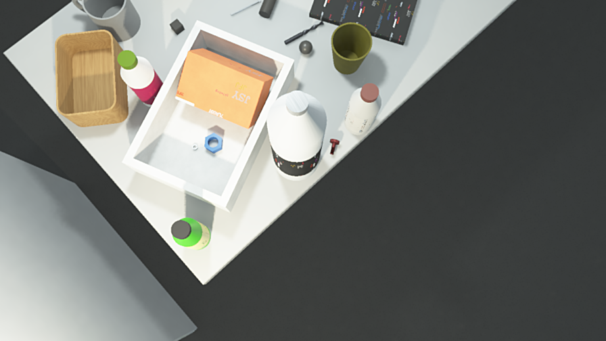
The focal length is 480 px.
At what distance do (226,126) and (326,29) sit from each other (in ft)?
0.943

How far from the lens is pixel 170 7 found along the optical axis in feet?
3.284

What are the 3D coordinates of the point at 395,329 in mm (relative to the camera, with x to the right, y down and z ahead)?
(296, 508, 1553)

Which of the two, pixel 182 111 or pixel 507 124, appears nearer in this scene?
pixel 182 111

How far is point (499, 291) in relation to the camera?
62.37 inches

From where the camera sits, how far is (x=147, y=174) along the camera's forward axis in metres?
0.865

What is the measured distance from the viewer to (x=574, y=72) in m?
1.755

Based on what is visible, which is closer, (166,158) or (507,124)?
(166,158)

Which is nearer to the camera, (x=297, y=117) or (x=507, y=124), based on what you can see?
(x=297, y=117)

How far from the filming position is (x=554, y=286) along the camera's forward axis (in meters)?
1.590

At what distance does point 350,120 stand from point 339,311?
0.863 m

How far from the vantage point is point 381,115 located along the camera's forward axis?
0.958m

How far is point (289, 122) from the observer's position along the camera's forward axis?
2.174 ft

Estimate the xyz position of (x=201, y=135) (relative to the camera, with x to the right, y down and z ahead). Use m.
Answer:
(-0.197, -0.068, 0.940)

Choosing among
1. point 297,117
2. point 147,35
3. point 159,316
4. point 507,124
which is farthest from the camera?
point 507,124

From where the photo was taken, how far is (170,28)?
0.991 meters

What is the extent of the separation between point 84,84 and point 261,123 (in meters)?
0.378

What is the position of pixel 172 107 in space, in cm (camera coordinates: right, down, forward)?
(-25.2, -12.1, 93.7)

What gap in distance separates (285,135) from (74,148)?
124.0 centimetres

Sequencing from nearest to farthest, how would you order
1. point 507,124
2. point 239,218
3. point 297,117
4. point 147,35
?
point 297,117, point 239,218, point 147,35, point 507,124

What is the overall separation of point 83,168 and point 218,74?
997mm

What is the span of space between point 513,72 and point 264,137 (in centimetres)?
120.9

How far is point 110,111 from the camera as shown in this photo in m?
0.886
